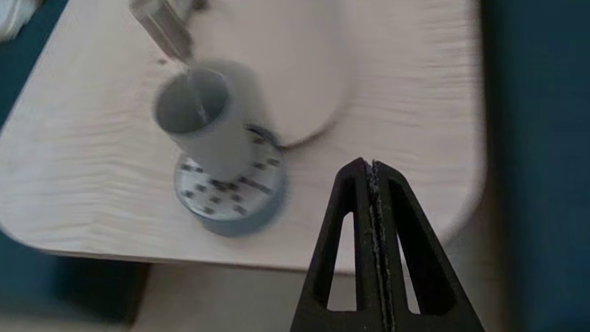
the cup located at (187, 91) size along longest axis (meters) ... 0.118
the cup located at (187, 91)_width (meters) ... 0.068
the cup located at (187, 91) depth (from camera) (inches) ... 17.1
